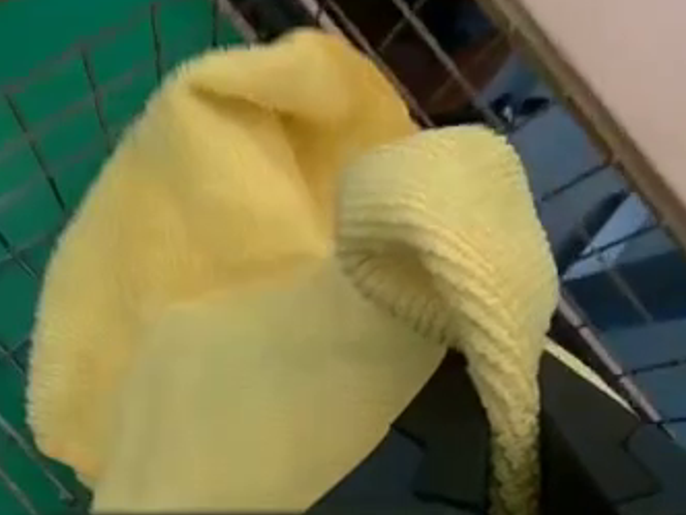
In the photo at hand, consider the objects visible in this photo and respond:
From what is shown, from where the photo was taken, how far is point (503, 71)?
0.374 metres

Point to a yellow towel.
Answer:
[240, 288]

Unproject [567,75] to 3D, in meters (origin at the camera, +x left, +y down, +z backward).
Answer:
(-0.131, -0.106, -0.380)

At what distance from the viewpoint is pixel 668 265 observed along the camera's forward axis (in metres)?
0.384

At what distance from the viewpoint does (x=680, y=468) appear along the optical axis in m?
0.061

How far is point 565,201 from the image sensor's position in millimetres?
367

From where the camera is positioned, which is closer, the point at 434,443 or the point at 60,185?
the point at 434,443

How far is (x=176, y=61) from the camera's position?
322mm

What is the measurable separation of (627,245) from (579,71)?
106 mm

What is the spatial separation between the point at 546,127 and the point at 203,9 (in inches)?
7.53

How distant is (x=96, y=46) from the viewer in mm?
314

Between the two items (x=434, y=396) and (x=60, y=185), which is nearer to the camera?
(x=434, y=396)

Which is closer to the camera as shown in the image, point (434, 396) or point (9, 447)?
point (434, 396)

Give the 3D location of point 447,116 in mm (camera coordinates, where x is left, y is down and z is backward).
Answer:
(-55, -74, -351)

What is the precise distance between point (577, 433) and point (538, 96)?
33.6 cm

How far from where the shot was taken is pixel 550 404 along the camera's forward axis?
0.255ft

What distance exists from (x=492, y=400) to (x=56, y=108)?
27.5 cm

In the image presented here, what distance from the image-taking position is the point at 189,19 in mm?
330
